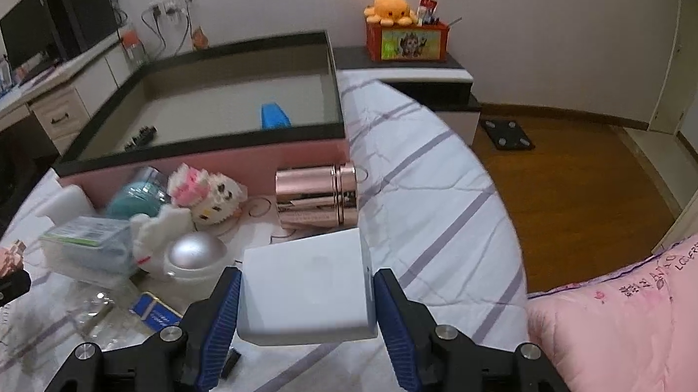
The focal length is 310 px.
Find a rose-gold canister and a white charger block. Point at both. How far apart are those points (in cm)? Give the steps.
Rose-gold canister: pixel (318, 196), depth ≈ 19.1 cm
White charger block: pixel (307, 290), depth ≈ 10.4 cm
Gap in the image plane ≈ 3.4 cm
Depth gap = 19.1 - 10.4 = 8.7 cm
Total distance = sqrt(gap in the image plane^2 + depth gap^2) = sqrt(3.4^2 + 8.7^2) = 9.3 cm
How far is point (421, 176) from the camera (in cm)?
23.3
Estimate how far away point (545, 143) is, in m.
1.270
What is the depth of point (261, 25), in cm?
119.7
